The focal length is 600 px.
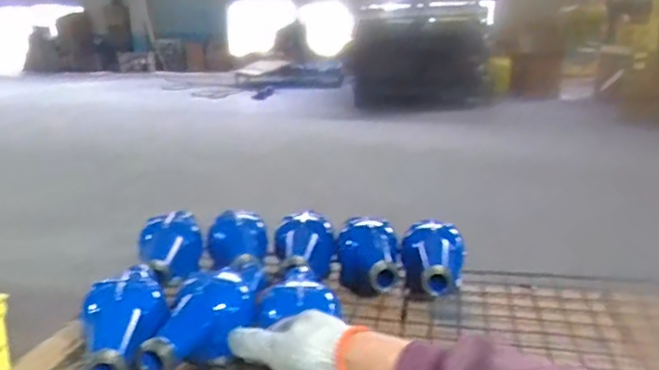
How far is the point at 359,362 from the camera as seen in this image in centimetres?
43.4

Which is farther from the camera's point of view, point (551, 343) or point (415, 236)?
point (415, 236)

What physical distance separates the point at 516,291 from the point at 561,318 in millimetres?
80

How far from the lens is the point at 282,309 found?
65.1 cm

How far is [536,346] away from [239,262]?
1.270 ft

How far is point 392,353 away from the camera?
42.6 centimetres

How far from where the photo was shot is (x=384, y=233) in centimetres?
84.7

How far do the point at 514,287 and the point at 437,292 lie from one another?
0.158 meters

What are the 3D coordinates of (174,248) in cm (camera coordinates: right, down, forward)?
(-21.4, 8.8, 82.3)

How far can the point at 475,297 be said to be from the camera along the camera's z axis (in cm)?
82.0

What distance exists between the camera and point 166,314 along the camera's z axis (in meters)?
0.666

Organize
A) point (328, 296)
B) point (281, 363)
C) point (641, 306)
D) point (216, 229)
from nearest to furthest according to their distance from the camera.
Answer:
point (281, 363), point (328, 296), point (641, 306), point (216, 229)

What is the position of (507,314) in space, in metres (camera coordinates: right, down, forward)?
(0.233, 0.169, 0.779)

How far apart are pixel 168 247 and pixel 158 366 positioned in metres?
0.266

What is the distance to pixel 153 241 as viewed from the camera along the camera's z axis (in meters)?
0.834

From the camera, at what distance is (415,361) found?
1.342ft

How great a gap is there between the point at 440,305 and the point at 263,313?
260 mm

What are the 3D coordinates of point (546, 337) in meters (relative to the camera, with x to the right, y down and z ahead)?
(0.265, 0.187, 0.729)

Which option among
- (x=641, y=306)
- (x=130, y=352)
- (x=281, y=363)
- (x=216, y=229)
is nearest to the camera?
(x=281, y=363)

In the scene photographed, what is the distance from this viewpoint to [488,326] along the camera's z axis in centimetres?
75.4

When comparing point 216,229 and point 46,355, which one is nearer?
point 46,355

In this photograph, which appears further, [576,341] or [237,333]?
[576,341]

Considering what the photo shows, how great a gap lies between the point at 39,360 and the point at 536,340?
580mm
